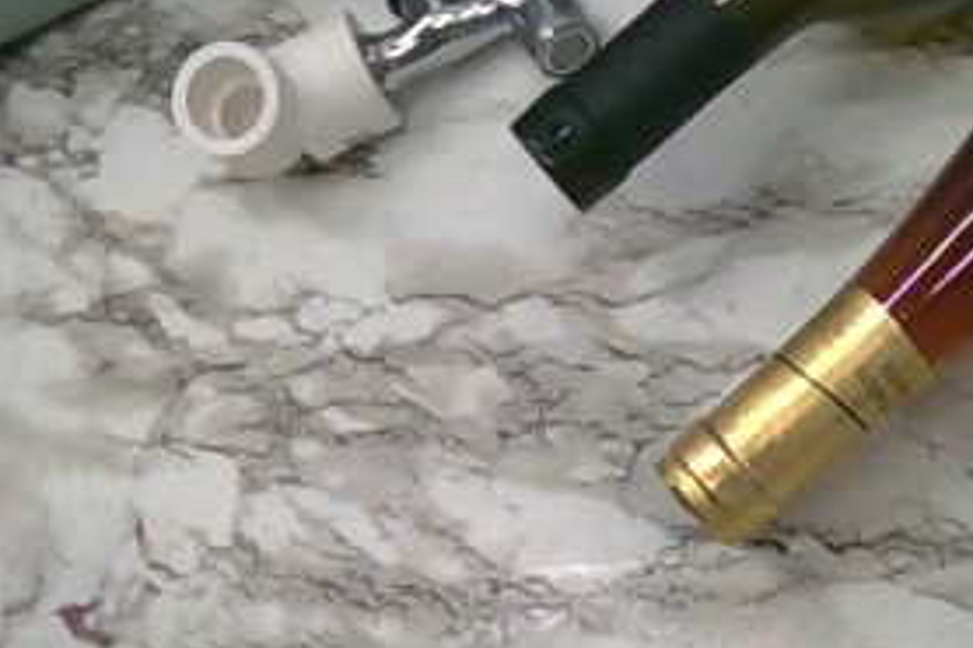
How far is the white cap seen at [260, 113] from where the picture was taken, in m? Roughly 0.410 m.
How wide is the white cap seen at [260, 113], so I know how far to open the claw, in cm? 3.2 cm or so.
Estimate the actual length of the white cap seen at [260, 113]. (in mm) Around 59 mm long.
